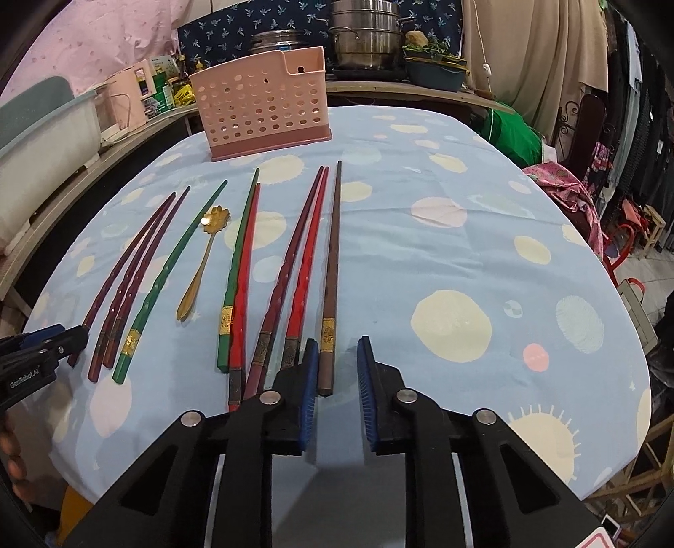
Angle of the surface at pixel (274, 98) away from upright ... 1°
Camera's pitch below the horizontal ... 48°
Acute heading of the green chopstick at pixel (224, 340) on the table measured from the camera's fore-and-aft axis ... 7°
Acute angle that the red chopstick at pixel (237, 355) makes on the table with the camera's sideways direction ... 86°
